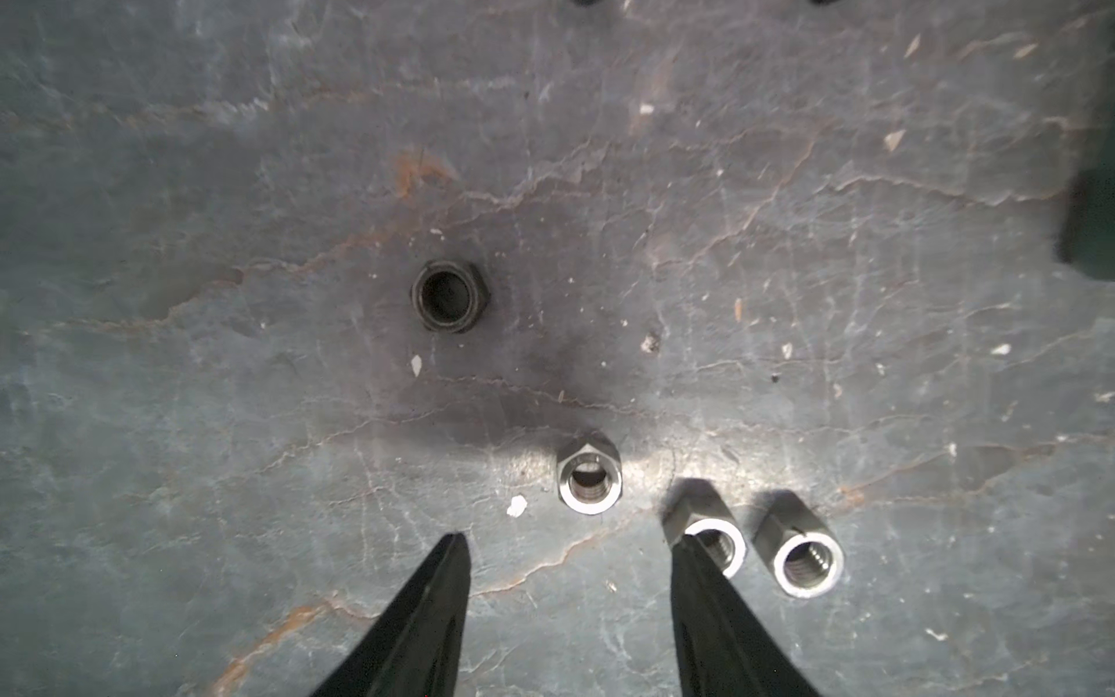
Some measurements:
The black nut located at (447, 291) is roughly 2.4 centimetres across.
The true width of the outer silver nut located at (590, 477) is 2.2 centimetres.
